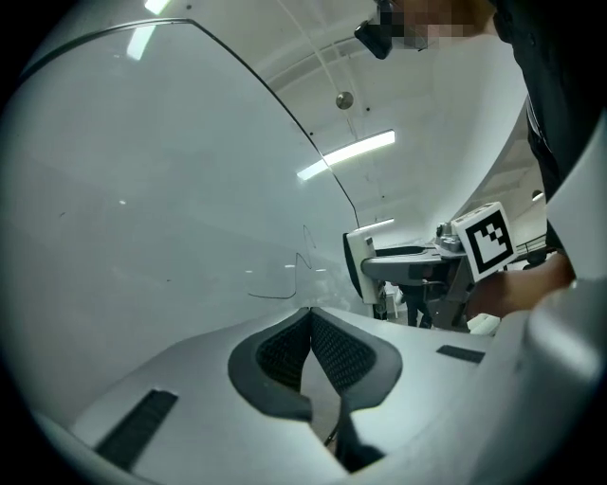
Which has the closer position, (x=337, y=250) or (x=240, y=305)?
(x=240, y=305)

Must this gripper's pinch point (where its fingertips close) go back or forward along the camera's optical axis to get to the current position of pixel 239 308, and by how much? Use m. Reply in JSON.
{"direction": "forward", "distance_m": 0.025}

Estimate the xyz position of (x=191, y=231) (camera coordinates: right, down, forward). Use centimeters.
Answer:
(-10.5, -0.8, 11.1)

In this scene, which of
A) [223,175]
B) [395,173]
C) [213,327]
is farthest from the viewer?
[395,173]

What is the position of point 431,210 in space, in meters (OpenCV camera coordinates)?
(4.108, -0.964, 3.749)

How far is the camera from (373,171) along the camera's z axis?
3206mm

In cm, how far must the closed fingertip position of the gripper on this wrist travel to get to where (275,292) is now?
9.3

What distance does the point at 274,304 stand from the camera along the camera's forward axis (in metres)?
0.180

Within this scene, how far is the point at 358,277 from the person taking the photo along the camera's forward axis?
7.82 inches

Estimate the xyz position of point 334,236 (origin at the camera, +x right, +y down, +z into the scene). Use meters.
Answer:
(0.096, -0.013, 0.470)

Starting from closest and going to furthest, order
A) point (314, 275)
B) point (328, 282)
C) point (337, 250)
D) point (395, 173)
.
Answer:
point (314, 275), point (328, 282), point (337, 250), point (395, 173)

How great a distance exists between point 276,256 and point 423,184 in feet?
17.210

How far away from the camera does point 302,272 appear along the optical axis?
10.05 inches

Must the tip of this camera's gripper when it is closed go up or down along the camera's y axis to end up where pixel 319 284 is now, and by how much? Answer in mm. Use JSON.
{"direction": "down", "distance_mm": 43}

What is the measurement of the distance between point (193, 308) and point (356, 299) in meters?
0.548

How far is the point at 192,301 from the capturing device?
97mm

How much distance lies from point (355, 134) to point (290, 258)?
2.912 meters

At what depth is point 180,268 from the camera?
9.7cm

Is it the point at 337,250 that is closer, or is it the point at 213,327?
the point at 213,327

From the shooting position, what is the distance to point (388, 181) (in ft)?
11.557

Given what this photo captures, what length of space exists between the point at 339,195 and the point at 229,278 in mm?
676

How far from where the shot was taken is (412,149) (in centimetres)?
244.5

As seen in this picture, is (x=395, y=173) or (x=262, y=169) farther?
(x=395, y=173)

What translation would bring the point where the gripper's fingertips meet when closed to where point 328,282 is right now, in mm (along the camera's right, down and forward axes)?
(49, 52, 233)

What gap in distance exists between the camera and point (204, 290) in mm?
110

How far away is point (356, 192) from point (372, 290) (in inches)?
170.96

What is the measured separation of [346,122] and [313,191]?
2.606m
